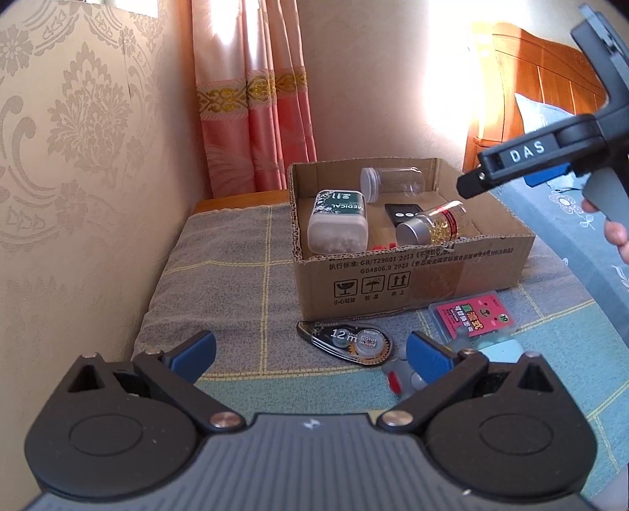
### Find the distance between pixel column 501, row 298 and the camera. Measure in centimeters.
27.9 centimeters

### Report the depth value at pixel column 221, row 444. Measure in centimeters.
5.0 centimeters

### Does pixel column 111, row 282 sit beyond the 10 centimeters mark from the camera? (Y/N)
Y

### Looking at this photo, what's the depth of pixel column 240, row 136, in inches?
20.5 inches

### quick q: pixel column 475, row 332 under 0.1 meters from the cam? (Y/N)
N

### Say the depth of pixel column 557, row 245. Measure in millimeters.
602 millimeters

